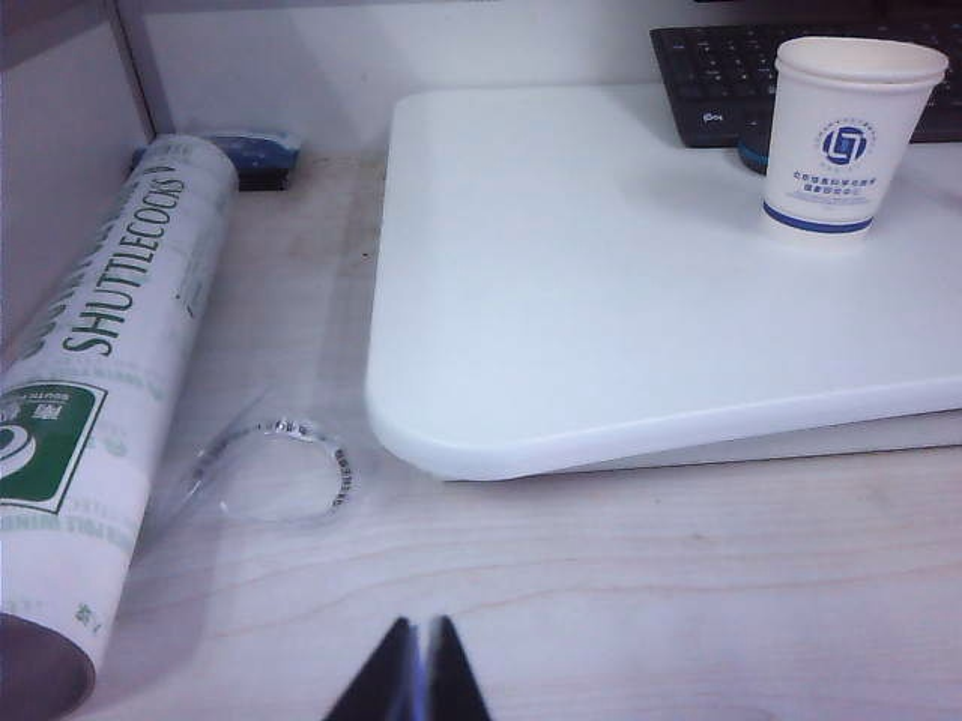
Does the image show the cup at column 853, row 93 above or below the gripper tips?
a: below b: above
b

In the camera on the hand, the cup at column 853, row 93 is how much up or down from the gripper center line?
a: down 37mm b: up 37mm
b

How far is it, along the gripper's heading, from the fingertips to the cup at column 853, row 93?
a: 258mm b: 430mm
a

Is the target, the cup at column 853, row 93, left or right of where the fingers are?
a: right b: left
a

